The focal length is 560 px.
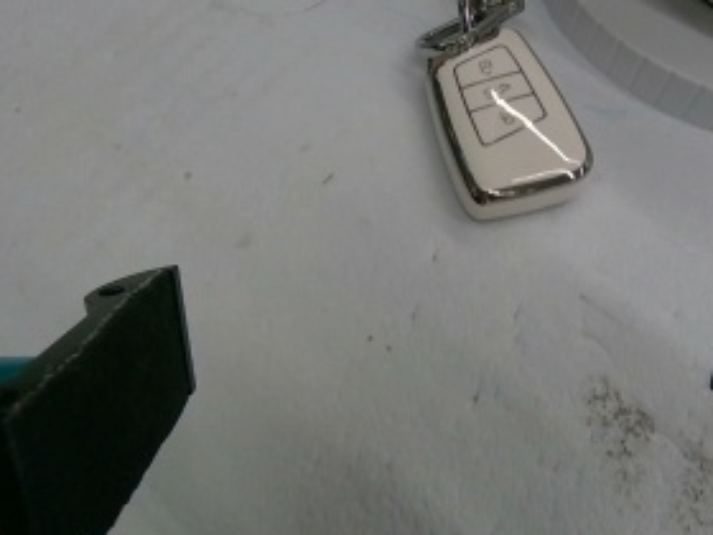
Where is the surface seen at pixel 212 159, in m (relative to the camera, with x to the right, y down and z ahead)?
(-0.046, -0.035, 0.180)

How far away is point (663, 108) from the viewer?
0.180 meters

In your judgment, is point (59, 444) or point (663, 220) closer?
point (59, 444)

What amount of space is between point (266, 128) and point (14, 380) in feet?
0.439

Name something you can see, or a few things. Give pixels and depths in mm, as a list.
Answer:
- metal clip (467, 21): 185 mm
- key fob (508, 123): 161 mm

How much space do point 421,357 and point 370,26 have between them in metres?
0.128

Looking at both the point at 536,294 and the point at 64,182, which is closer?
the point at 536,294

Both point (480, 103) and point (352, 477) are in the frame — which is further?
point (480, 103)

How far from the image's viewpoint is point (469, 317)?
0.151 meters

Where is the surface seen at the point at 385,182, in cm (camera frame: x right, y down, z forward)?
(0.9, -2.7, 17.3)

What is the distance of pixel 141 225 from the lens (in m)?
0.170

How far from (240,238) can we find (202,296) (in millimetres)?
21

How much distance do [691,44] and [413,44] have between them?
9.4cm

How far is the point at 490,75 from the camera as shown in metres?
0.171

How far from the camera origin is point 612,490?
0.129 metres

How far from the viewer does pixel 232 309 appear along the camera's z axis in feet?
0.511

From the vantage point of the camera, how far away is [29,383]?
0.207 feet

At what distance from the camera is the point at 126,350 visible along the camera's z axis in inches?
3.05
